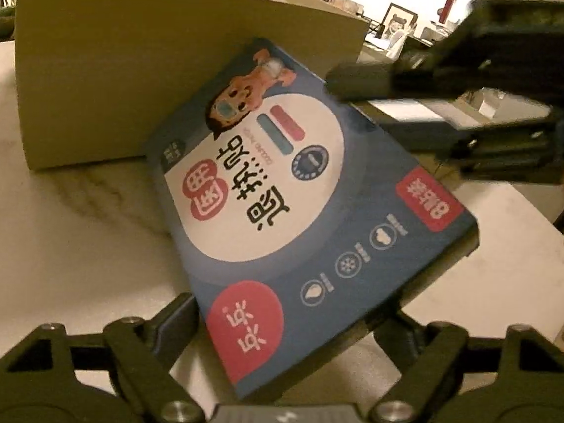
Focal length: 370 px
Which is nearer to the camera, would you say: the marble table near (38, 229) or the blue box near (309, 210)?
=> The blue box.
Does the blue box near (309, 210) measure less than 0.041 metres from side to side?
=> No.
What's the spatial distance between the cardboard box near (166, 71) and the marble table near (38, 229)?
=> 0.121 metres.
How far does the camera sit from the cardboard box near (166, 71)?
=> 0.198 metres.
